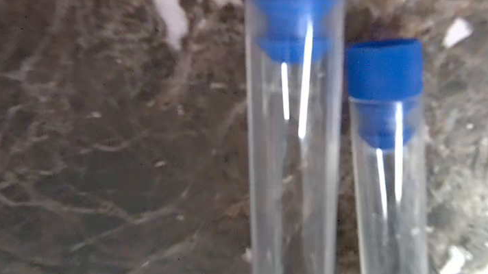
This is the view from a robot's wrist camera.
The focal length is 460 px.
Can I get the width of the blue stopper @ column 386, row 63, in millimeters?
15 mm
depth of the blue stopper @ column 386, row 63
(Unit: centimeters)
9.2 cm
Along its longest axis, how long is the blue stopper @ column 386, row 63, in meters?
0.022 m
